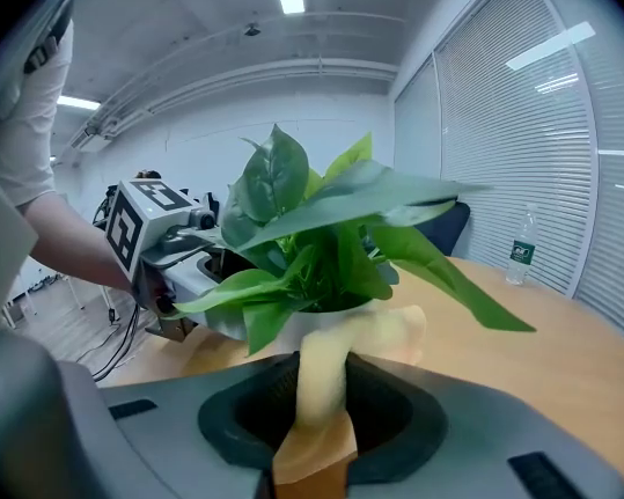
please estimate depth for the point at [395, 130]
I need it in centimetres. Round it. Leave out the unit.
209
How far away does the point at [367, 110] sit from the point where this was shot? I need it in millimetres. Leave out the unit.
2180
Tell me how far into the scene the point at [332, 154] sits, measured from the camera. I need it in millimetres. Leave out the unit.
2391
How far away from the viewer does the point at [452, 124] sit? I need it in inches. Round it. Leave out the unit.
38
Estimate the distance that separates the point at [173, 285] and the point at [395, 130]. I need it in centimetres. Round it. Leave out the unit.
291
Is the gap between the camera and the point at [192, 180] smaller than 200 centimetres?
no
